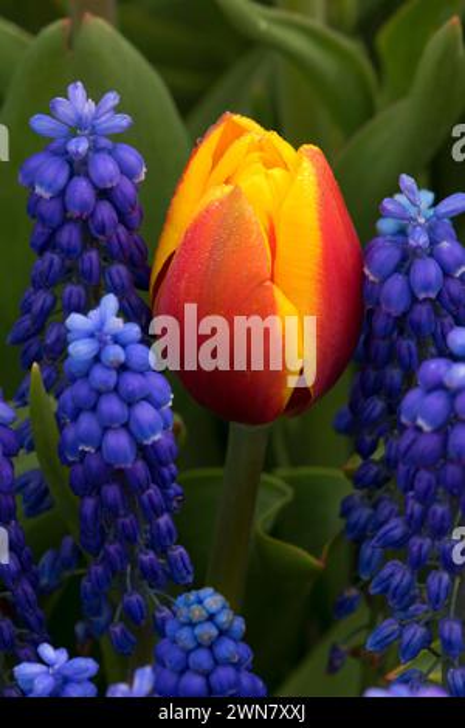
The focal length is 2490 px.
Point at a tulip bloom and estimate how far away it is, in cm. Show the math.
Pixel: (261, 265)
Endpoints: (242, 116), (276, 417)
Span in pixels = √((276 - 242)² + (417 - 116)²) = 303 px
Physical span ≈ 5.6 cm
Distance from the camera = focal length × physical span / span in pixels = 2490 × 5.6 / 303 = 46.0 cm
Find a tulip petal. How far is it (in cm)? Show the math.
Pixel: (318, 267)
Endpoints: (309, 146), (330, 384)
Span in pixels = √((330 - 309)² + (384 - 146)²) = 239 px
Physical span ≈ 4.5 cm
Distance from the camera = focal length × physical span / span in pixels = 2490 × 4.5 / 239 = 46.9 cm
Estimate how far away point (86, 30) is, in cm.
55.7
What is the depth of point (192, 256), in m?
0.460
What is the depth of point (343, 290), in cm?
47.1
